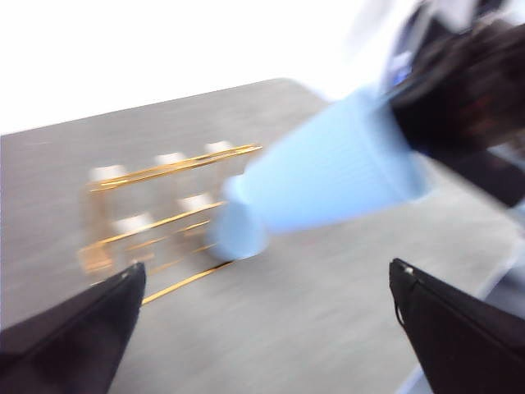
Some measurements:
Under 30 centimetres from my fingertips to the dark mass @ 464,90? Yes.
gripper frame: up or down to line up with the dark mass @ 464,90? Up.
